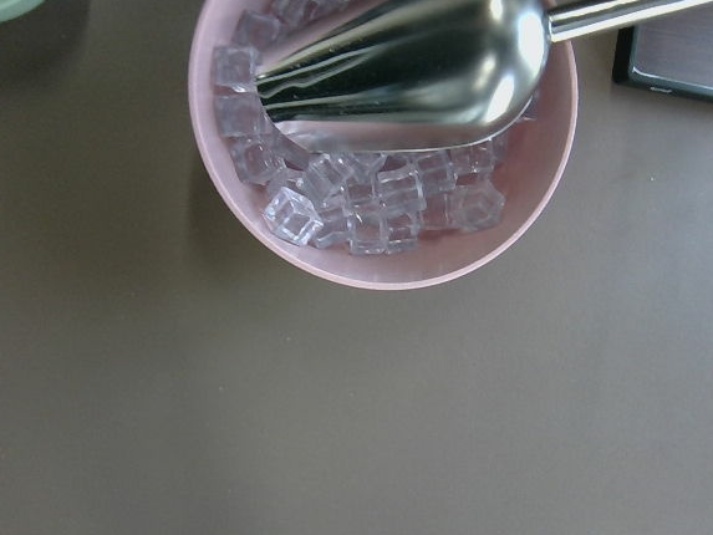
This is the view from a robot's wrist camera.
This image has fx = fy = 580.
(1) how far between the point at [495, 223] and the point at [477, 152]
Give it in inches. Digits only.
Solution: 1.7
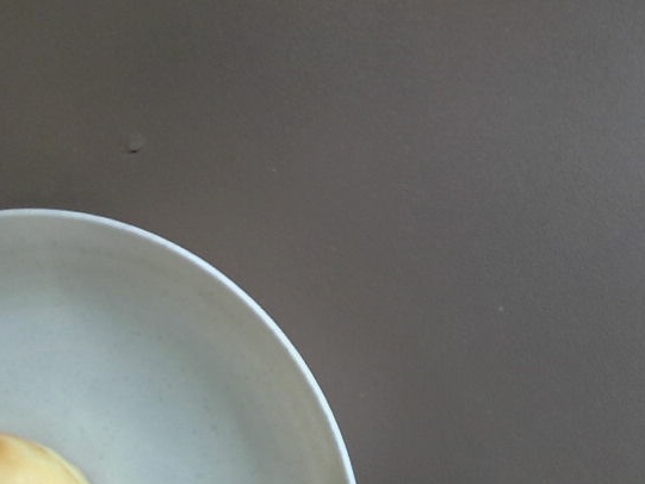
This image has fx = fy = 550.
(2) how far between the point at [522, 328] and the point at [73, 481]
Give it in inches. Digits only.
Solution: 5.5
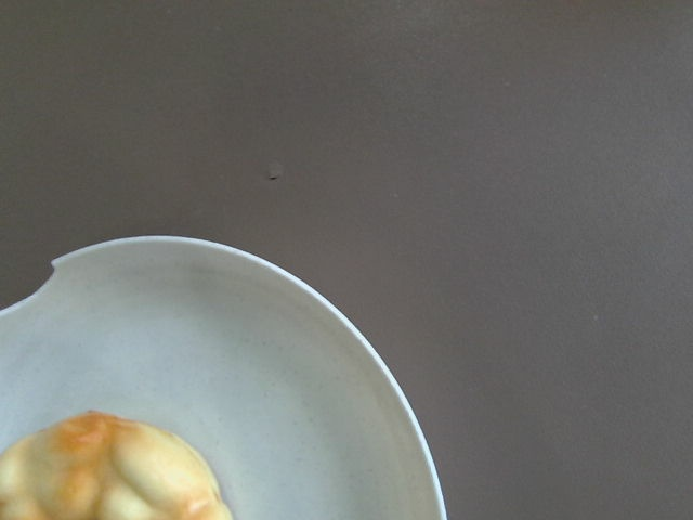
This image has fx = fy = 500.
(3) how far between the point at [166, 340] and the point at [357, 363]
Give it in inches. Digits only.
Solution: 3.0
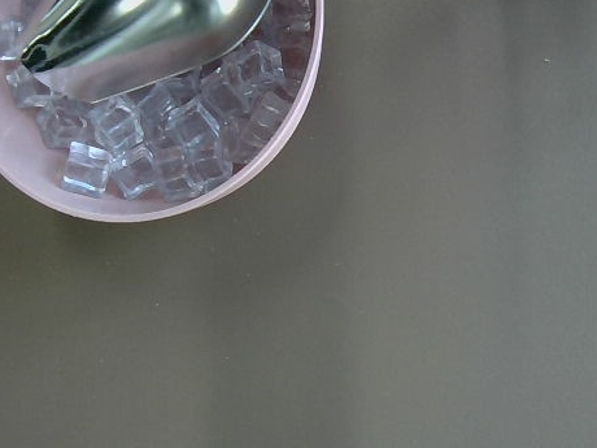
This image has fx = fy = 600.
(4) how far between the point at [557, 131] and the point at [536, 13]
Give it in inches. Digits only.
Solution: 2.8
